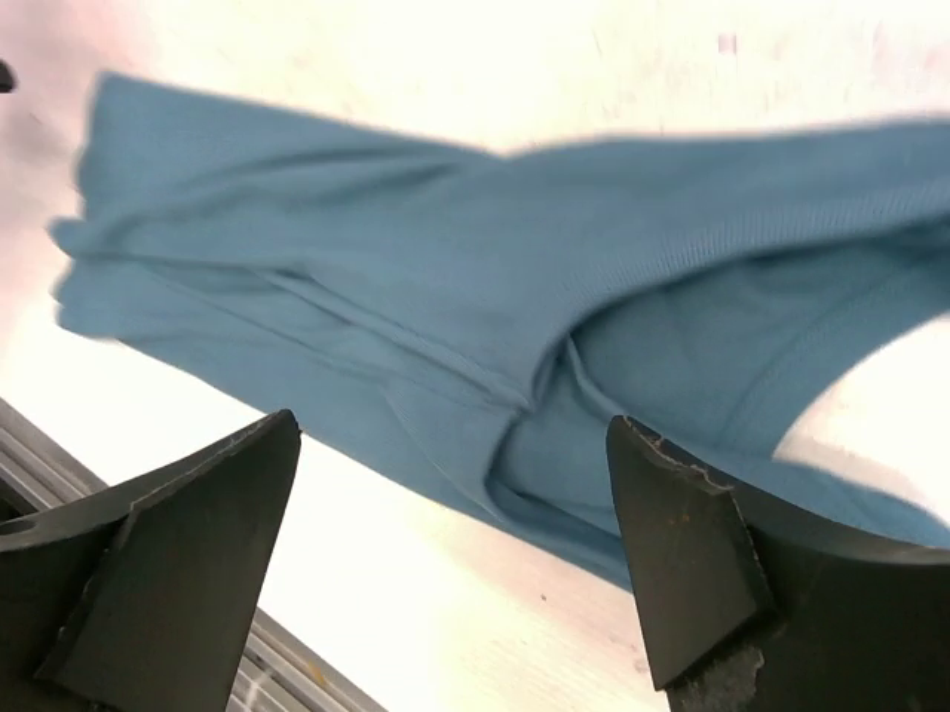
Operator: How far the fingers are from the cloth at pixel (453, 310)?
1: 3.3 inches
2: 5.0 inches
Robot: 2
